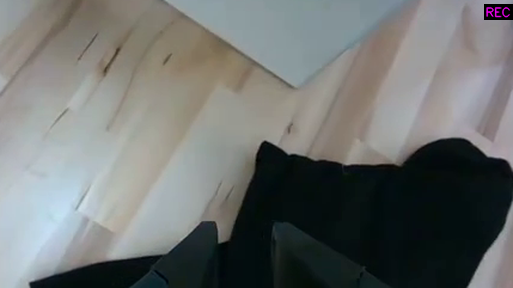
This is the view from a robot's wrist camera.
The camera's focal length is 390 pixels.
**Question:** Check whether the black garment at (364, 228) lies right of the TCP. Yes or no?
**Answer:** Yes.

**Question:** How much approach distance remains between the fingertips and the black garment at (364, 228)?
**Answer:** 192 mm.

